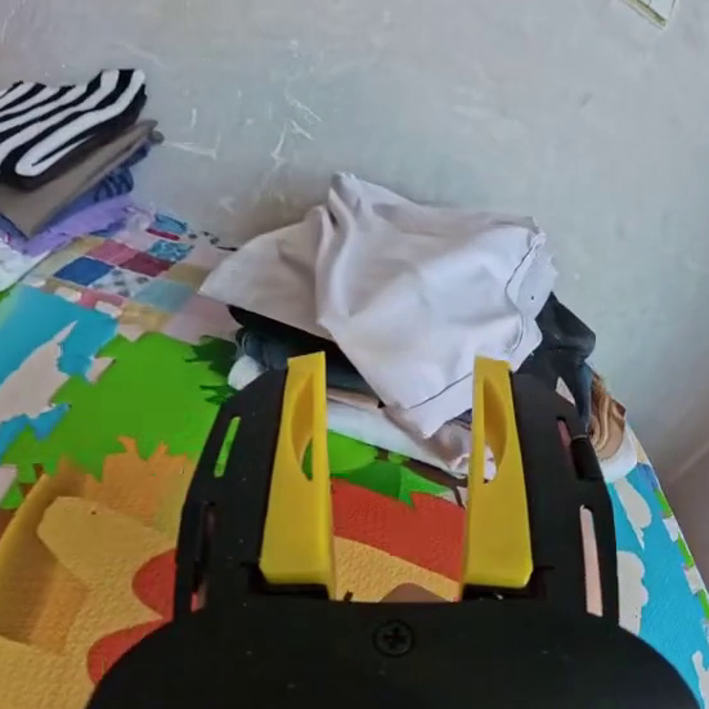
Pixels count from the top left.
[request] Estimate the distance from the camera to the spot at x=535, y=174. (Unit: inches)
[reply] 25.1 inches from the camera.
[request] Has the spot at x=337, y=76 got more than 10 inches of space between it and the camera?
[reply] yes
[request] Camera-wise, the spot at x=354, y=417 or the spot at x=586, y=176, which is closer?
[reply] Looks like the spot at x=354, y=417.
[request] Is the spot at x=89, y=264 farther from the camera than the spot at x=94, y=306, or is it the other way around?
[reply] That would be the spot at x=89, y=264.
